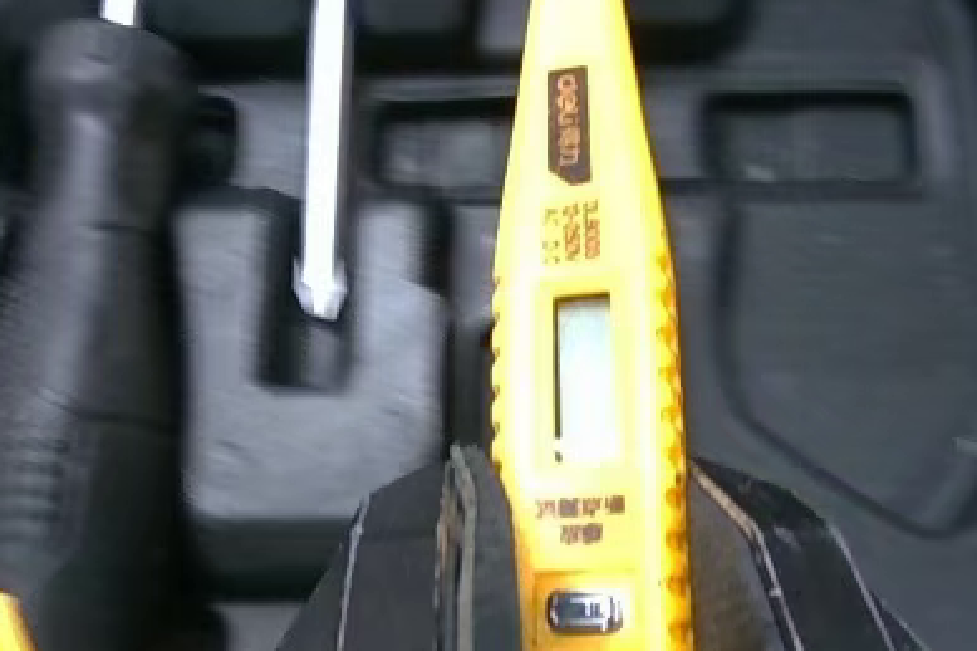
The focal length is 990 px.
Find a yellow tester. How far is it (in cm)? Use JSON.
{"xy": [581, 280], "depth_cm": 9.6}
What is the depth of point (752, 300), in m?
0.123
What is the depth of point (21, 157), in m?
0.129
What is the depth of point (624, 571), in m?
0.088
